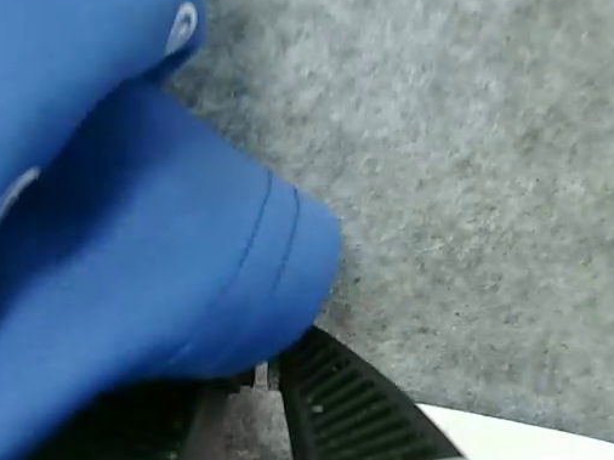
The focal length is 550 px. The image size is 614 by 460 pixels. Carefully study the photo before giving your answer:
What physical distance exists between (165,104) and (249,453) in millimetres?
95

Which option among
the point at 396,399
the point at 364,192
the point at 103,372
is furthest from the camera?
the point at 364,192

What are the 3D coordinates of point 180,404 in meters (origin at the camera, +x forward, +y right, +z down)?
(0.093, -0.022, 0.030)

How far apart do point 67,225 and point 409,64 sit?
0.089 metres

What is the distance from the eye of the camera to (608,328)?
0.148 meters

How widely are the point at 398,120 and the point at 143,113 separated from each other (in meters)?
0.064

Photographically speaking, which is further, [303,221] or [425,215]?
[425,215]

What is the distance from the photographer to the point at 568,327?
147mm

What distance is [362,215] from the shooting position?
0.453ft

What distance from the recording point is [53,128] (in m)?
0.069

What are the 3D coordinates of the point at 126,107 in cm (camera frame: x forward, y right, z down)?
(9.5, -3.2, -2.1)

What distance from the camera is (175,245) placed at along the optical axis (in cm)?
8.8

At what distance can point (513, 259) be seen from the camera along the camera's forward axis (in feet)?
0.470

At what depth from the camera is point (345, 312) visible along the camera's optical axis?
5.59 inches

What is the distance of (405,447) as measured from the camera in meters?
0.086

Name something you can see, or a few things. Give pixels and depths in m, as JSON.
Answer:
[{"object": "blue shirt", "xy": [83, 186], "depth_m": 0.084}]

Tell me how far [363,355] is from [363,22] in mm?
82

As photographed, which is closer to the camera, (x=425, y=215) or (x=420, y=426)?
(x=420, y=426)
